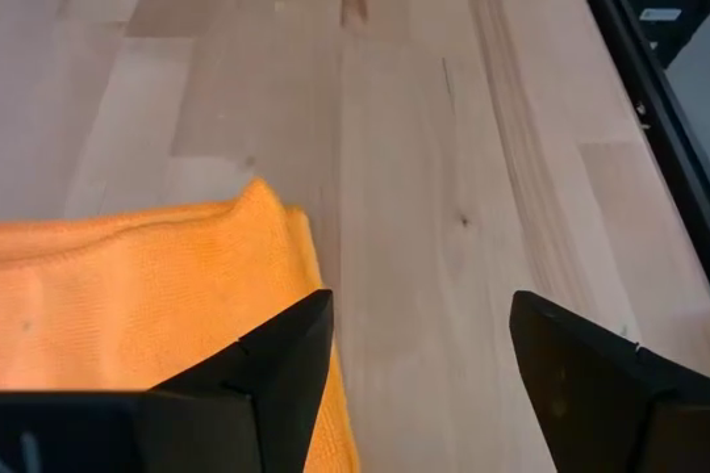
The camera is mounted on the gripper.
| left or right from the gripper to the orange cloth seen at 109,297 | Left |
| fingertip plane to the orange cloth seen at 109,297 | 7.7 cm |
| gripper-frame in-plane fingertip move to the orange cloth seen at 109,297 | Left 13.8 cm, down 3.6 cm |
